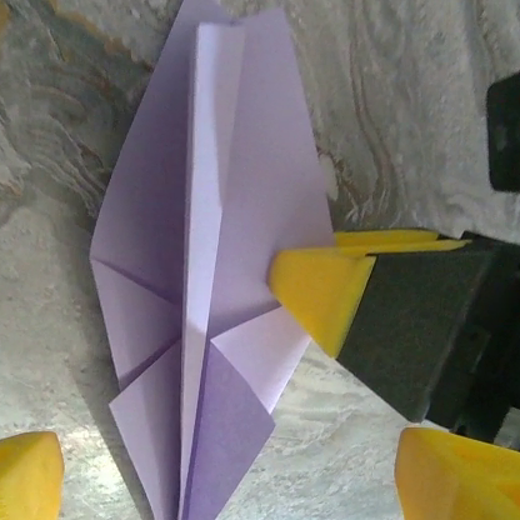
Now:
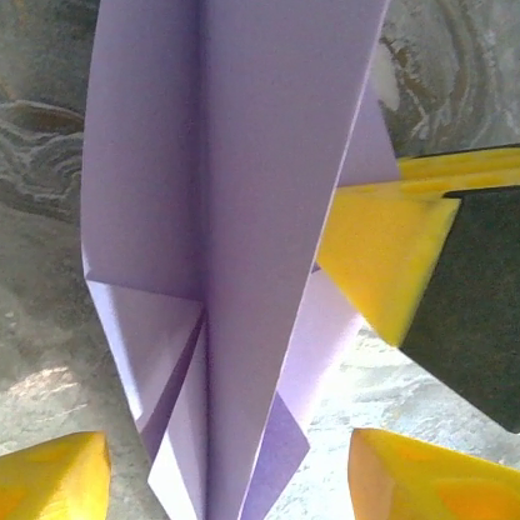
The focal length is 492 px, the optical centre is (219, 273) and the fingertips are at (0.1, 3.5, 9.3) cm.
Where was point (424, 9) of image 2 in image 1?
[354, 136]
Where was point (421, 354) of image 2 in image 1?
[351, 363]
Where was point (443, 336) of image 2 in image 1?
[365, 351]
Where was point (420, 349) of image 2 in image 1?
[350, 359]
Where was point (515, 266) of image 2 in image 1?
[410, 304]
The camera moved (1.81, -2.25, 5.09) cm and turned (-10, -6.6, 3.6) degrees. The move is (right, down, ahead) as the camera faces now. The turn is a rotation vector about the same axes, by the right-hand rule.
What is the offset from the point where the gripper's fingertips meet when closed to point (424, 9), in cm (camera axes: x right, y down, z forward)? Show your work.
In image 1: (354, 136)
Lens distortion: small
With the camera's turn undone = (354, 136) rotated by (10, 6.6, -3.6) degrees = (417, 18)
Disparity in y = 18 - 9 = 9 px, too small to triangulate
Estimated depth ≈ 14.3 cm
Right of the camera = (x - centre x) · depth / focal length = (424 - 219) · 14.3 / 492 = 6.0 cm
Down from the camera = (y - centre y) · depth / focal length = (9 - 273) · 14.3 / 492 = -7.7 cm
From the fingertips = (right, down, depth) - fingertips = (6.0, -7.7, 14.3) - (0.1, 3.5, 9.3) = (5.9, -11.2, 5.0) cm
Between the fingers? no
